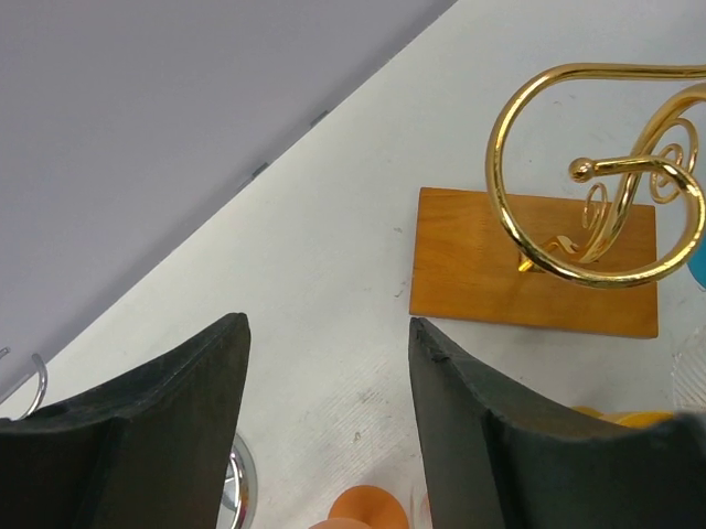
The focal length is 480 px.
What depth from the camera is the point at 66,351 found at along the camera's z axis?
521 millimetres

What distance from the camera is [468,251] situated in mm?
453

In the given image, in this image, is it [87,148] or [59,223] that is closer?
[87,148]

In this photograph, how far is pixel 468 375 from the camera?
0.308ft

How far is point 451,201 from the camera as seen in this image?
1.547 ft

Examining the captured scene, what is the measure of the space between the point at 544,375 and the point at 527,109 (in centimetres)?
26.9

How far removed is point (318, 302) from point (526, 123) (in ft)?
0.92

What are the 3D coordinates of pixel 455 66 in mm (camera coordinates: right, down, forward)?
(111, -216, 524)

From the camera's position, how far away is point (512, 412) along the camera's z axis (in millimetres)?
74

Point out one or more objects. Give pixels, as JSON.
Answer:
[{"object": "gold hook", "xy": [584, 176]}]

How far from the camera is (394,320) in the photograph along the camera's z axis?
1.535 ft

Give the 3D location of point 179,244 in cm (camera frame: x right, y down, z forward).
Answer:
(-19.6, -2.3, 53.4)

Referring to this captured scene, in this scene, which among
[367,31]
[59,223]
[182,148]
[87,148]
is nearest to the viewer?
[87,148]

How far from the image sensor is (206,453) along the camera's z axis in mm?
103

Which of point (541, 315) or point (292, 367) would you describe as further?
point (292, 367)

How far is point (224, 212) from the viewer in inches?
20.83

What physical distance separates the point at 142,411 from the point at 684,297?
0.48 metres

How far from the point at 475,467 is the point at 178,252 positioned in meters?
0.50
